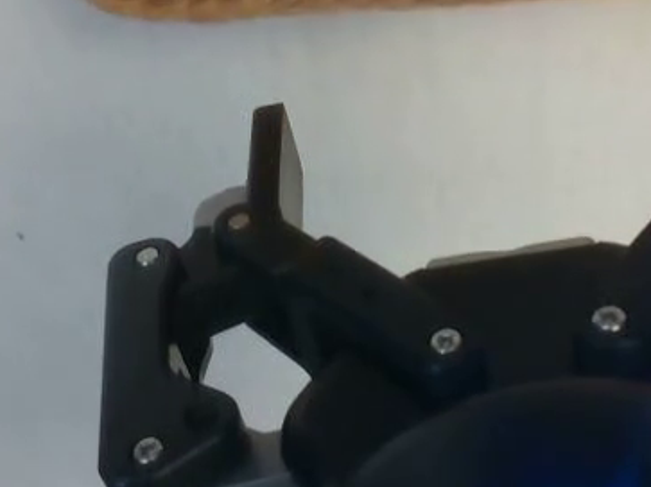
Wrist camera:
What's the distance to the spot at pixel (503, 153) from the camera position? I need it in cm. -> About 42.1 cm.
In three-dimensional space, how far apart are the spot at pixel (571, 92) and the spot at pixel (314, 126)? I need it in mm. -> About 96 mm apart.
